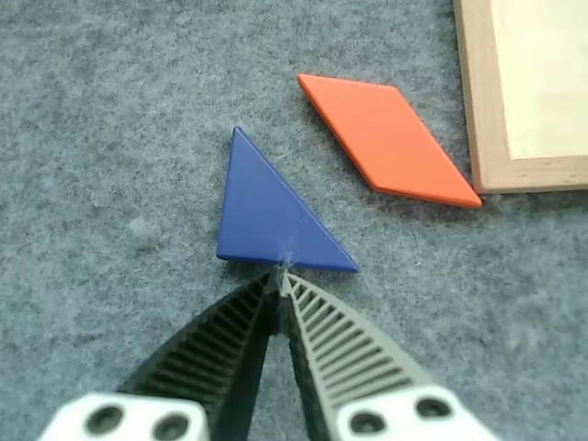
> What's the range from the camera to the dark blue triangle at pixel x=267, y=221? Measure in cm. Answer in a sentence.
The dark blue triangle at pixel x=267, y=221 sits 13.3cm from the camera.
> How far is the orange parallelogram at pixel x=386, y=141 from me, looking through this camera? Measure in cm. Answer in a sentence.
Measured from the camera, the orange parallelogram at pixel x=386, y=141 is 13.4cm away.
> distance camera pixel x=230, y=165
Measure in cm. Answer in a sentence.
From where the picture was taken, pixel x=230, y=165 is about 13.8cm away.
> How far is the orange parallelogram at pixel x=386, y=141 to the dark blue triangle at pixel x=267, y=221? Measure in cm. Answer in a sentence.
A straight line from the orange parallelogram at pixel x=386, y=141 to the dark blue triangle at pixel x=267, y=221 would be 4.6cm long.
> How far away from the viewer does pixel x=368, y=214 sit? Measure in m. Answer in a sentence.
The distance between the lens and pixel x=368, y=214 is 0.140m.
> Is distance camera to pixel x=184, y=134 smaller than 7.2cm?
No.
